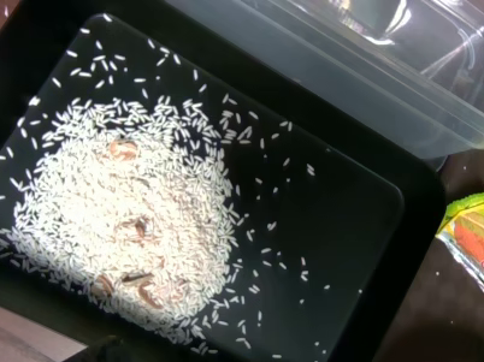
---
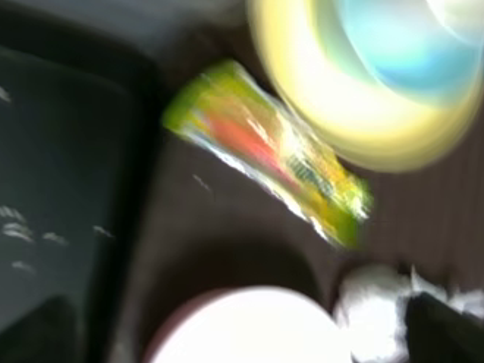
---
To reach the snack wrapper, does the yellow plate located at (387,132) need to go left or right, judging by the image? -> left
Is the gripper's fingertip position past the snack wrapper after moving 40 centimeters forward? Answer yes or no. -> Yes
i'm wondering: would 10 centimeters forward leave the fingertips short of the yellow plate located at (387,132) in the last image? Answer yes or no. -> Yes
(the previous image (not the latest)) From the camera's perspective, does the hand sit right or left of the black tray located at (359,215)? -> left
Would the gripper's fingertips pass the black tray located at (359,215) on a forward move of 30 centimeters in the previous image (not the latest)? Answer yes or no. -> Yes
